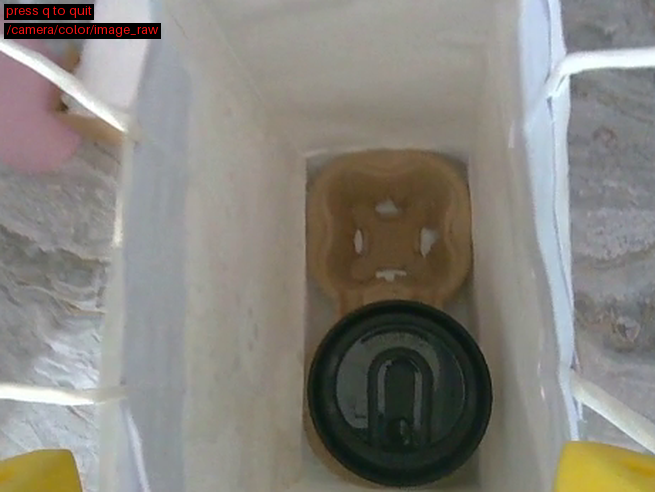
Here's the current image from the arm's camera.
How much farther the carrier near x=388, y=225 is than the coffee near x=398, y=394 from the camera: 6.0 in.
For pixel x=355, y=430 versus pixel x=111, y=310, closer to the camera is pixel x=111, y=310.
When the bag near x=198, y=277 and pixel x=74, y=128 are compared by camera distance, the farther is pixel x=74, y=128.
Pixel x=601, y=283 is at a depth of 15.0 in.
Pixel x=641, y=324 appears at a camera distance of 14.6 in.
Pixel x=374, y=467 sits 9.8 in from the camera.
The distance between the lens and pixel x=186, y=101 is 7.8 in.
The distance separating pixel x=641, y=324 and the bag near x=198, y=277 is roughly 12.1 in.
